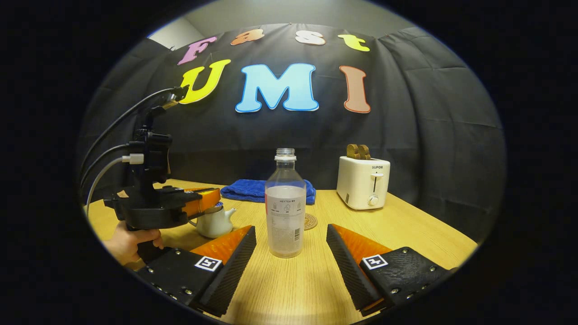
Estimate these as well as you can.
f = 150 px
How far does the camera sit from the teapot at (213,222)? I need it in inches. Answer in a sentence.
It's about 8.9 in away.
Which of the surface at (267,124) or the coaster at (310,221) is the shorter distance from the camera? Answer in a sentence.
It looks like the coaster at (310,221) is nearer.
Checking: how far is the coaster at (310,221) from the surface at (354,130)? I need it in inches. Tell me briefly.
Roughly 19.5 in in a straight line.
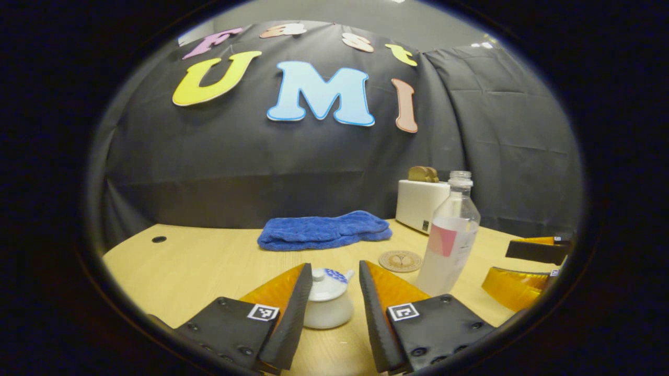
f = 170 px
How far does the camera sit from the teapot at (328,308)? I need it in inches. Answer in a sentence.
It's about 5.0 in away.
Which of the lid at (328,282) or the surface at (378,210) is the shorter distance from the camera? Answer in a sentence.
It looks like the lid at (328,282) is nearer.
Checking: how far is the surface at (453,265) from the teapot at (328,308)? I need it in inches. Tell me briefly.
Roughly 5.7 in in a straight line.
